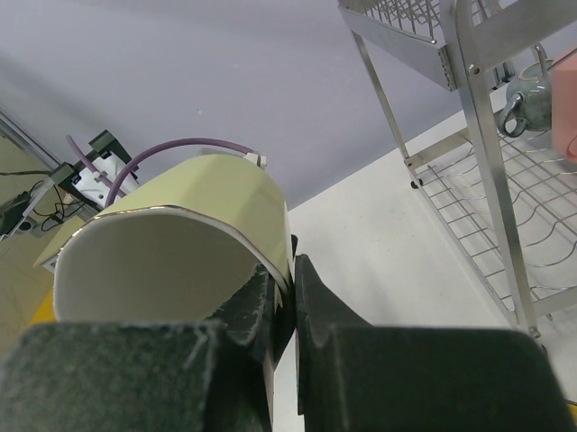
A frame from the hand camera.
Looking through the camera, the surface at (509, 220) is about 27.4cm away.
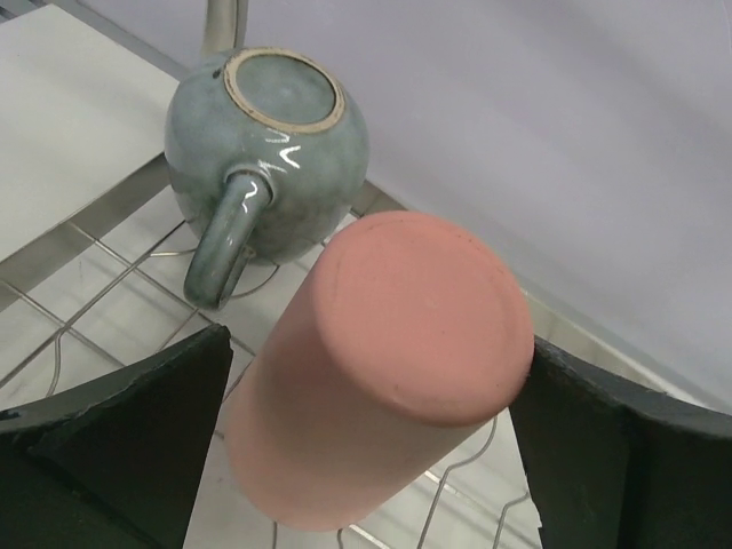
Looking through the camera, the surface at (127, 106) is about 32.7cm away.
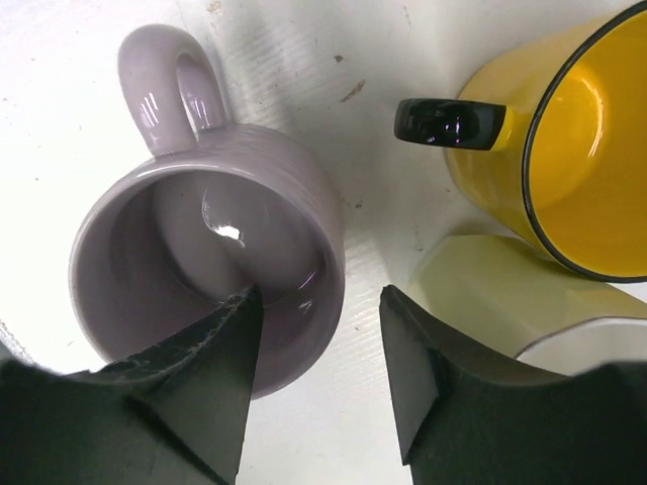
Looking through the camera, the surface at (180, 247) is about 21.1cm away.
